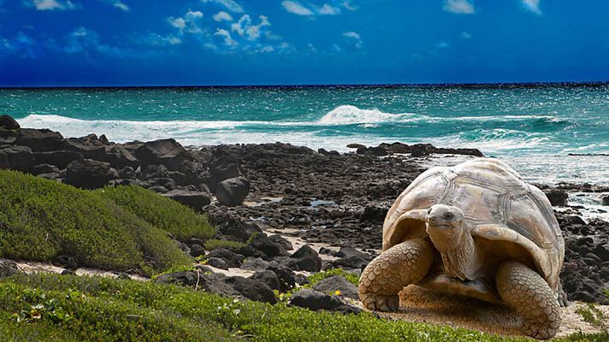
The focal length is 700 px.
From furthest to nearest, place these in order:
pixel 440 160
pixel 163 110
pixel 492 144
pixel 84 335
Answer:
pixel 163 110 → pixel 492 144 → pixel 440 160 → pixel 84 335

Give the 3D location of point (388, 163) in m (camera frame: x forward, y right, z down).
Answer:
(29.48, 3.55, -0.31)

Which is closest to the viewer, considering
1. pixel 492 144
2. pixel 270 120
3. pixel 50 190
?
pixel 50 190

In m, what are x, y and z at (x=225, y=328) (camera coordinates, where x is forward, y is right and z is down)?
(6.70, -0.76, 1.51)

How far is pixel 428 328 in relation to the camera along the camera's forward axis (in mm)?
7199

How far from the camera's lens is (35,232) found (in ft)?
33.5

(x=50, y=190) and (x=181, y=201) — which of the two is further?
(x=181, y=201)

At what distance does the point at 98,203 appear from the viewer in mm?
11688

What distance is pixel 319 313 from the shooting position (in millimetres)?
7723

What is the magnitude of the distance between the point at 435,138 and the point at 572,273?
33077mm

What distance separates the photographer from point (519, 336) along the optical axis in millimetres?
7902

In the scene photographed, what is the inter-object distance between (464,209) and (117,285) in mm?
4002

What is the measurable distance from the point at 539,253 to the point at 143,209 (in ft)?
27.0

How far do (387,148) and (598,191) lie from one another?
14844 mm

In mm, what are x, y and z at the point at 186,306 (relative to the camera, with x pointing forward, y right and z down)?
(7070, -1196, 1368)

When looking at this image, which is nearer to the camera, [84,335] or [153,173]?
[84,335]

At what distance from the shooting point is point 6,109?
72625 mm

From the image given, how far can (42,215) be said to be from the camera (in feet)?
35.1

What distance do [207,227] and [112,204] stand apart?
2.56 metres

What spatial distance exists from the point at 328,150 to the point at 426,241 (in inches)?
1138

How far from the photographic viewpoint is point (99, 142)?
2794 cm

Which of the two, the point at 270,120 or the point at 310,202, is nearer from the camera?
the point at 310,202

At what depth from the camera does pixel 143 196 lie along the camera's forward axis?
572 inches
